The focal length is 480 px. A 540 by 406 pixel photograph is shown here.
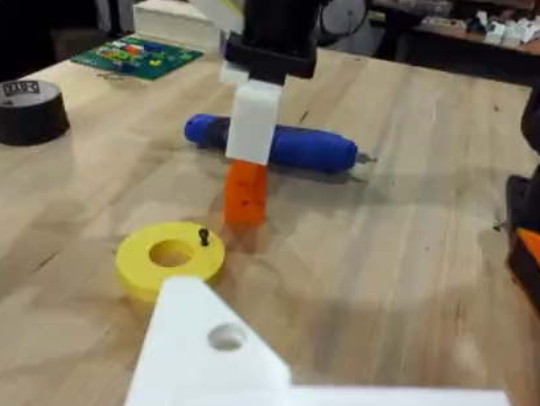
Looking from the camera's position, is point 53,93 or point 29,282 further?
point 53,93

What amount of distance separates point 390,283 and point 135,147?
1.147 ft

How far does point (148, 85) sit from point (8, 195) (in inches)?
12.83

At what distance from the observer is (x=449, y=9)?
1.736 meters

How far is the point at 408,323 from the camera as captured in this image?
377 millimetres

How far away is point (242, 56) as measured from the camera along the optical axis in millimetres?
351

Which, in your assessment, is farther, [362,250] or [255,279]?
[362,250]

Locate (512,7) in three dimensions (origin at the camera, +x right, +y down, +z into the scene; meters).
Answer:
(0.855, -0.687, 1.684)

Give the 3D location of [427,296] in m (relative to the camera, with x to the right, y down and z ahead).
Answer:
(0.134, 0.080, 0.403)

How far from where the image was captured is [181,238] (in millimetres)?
425

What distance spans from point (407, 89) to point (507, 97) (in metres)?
0.173

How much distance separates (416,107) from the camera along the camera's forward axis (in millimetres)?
756

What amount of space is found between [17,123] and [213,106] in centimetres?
25.5

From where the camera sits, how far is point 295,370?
33.4 cm

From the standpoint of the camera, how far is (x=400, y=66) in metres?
0.917

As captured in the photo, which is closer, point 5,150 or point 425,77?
point 5,150

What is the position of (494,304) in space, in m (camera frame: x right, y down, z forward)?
(0.191, 0.087, 0.400)

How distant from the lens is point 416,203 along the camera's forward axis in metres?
0.525

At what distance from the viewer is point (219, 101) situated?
0.727 m

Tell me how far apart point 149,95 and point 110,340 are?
45.8cm

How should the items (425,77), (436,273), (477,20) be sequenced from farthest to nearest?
1. (477,20)
2. (425,77)
3. (436,273)

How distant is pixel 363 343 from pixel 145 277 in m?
0.177

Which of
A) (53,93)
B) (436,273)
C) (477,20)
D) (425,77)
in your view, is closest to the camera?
(436,273)
